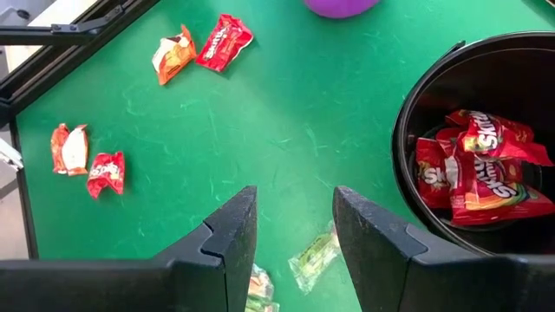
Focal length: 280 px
Does reaching the red candy packet at [432, 180] mean moving the hand left or right?
right
from the fingertips, is the small red packet at [231, 35] under 0.24m away
no
How far does the hand have to reach forward to get level with the red candy packet at [432, 180]?
about 0.139m
